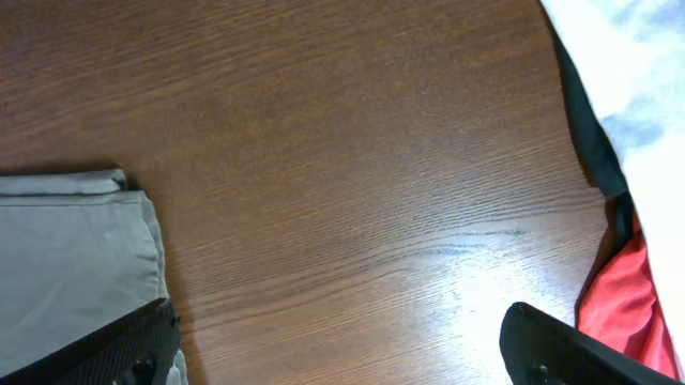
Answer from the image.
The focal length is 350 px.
As shown by the wrist cam, the gripper reaches the white cloth near column 622, row 35 in aim by moving up.
In the gripper's forward direction, the gap from the tips to the white cloth near column 622, row 35 measures 17.4 cm.
Relative to the jaws, the side-to-side position of the white cloth near column 622, row 35 is 18.2 cm to the right.
